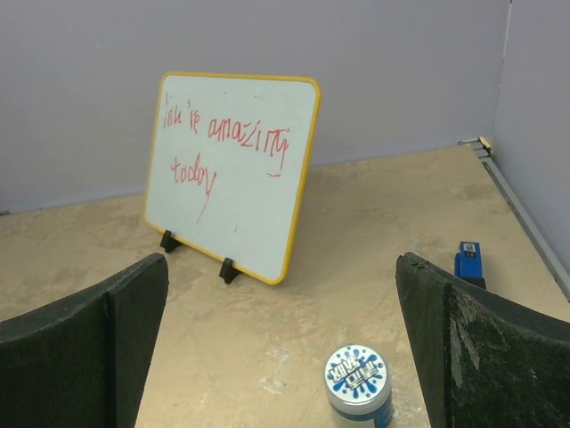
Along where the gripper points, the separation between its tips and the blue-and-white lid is 3.3 cm.
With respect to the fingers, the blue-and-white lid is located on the right.
